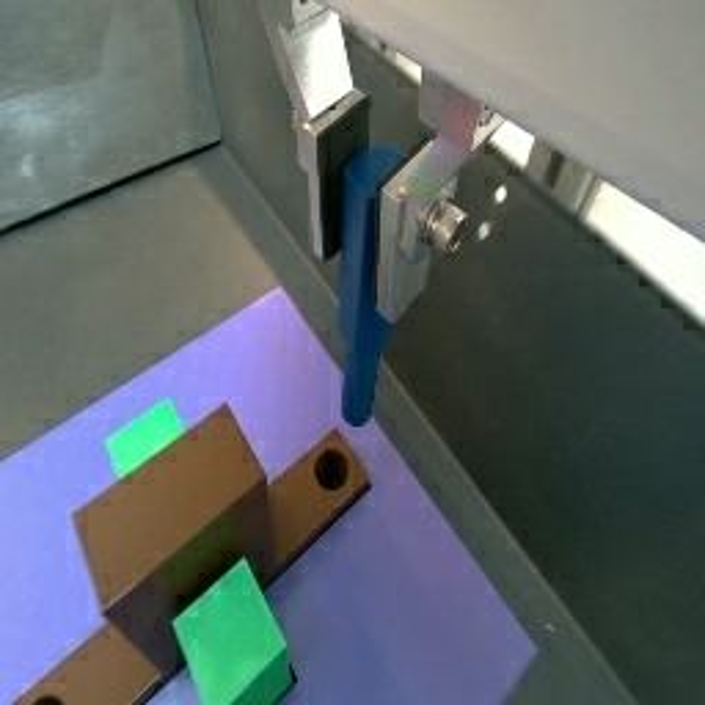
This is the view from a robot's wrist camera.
1. Checking: how far is the spot at pixel (128, 516) from my camera right now? (Unit: m) Just the number.
0.147
2. Measure the straight-line distance from the spot at pixel (128, 623) to the spot at pixel (447, 681). (Unit: m) Just the number.
0.141
3. Range to the spot at pixel (615, 221)? (Unit: m) Just the number.
0.221
4. Taking the spot at pixel (128, 623) as the closer one, how much farther is the spot at pixel (290, 246)? (Unit: m) Just the number.
0.270
